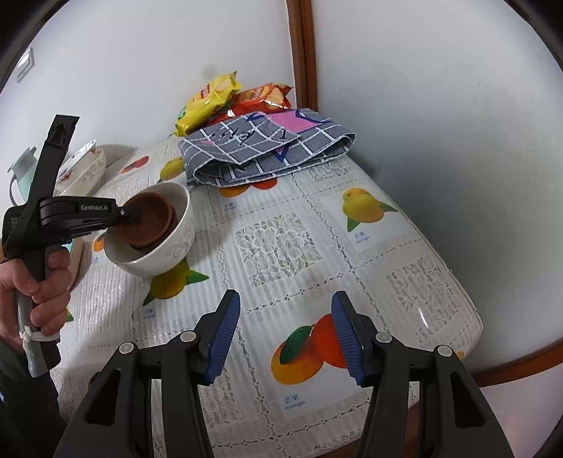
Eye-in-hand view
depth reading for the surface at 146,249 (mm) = 204
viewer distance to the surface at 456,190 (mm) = 256
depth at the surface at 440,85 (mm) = 193
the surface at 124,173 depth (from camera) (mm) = 395
